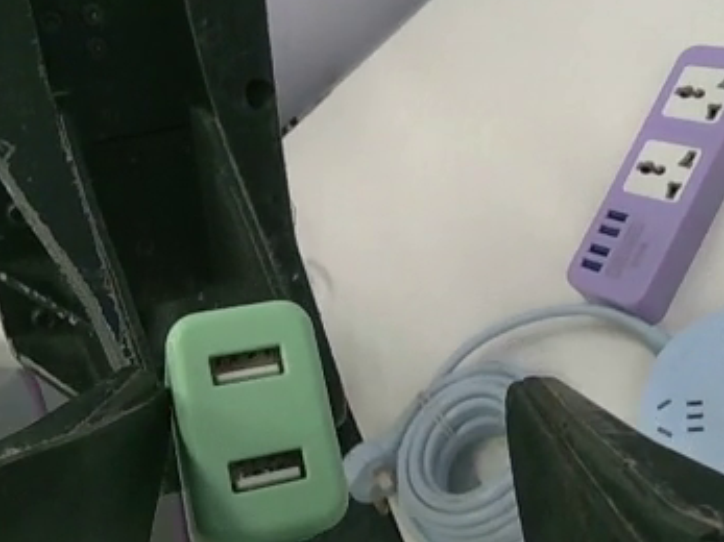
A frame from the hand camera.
The actual distance between the spot at pixel 412,313 and the spot at pixel 17,532 is close to 48.2 centimeters.
As for the spot at pixel 412,313 and the spot at pixel 17,532, the farther away is the spot at pixel 412,313.
Taking the spot at pixel 57,426 as the reference, the spot at pixel 670,230 is farther away by 32.3 centimeters.
The spot at pixel 666,180 appears at a camera distance of 44.2 centimeters.
The spot at pixel 368,144 is farther from the camera than the spot at pixel 28,488 by 57.1 centimeters.
The estimated distance from the spot at pixel 368,144 to the spot at pixel 670,230 is 28.8 centimeters.
